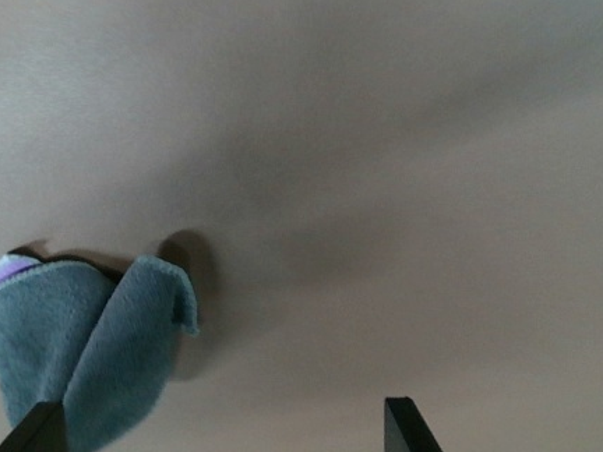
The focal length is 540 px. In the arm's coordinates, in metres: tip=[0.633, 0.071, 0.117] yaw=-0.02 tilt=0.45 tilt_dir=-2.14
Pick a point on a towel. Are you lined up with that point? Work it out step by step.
Towel: pixel (69, 335)
Spot straight below the gripper: (299, 214)
Error right in the image ≈ -0.115 m
Error up in the image ≈ -0.064 m
Image right, in the arm's axes = (cos(yaw), sin(yaw)) = (cos(-0.02), sin(-0.02)) = (1.000, -0.020)
Image up, in the arm's axes = (-sin(yaw), cos(yaw)) = (0.020, 1.000)
Move = error right × image right + error up × image up = -0.115 × (1.000, -0.020) + (-0.064) × (0.020, 1.000) = (-0.116, -0.062) m
New position = tip + move = (0.633, 0.071) + (-0.116, -0.062) = (0.517, 0.009) m
Length of the move = √((-0.116)² + (-0.062)²) = 0.132 m
Lined up (within 0.02 m)? 0.132 ≥ 0.02, so no
